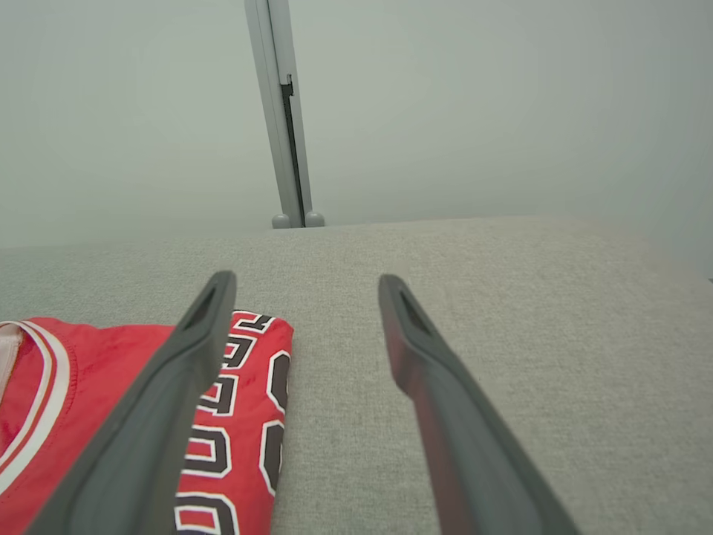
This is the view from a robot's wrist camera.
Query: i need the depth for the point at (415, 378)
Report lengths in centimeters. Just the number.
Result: 8.0
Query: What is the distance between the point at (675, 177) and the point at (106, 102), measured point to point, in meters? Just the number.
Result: 1.017
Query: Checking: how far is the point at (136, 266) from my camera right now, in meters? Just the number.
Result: 0.381
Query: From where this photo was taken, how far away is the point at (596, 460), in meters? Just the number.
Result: 0.210
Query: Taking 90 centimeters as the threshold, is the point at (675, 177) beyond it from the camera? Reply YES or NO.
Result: NO.
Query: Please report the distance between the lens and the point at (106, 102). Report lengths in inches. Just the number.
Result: 23.7
